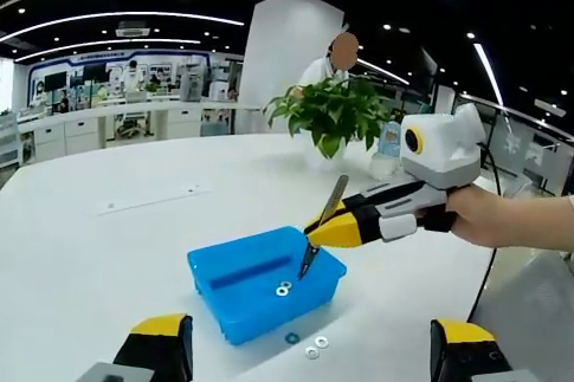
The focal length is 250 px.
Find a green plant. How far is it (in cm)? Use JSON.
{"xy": [339, 111], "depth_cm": 66.7}
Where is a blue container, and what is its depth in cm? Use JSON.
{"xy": [238, 273], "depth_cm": 32.3}
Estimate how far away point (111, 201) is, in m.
0.417
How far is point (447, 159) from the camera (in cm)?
19.5
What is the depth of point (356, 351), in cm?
24.3
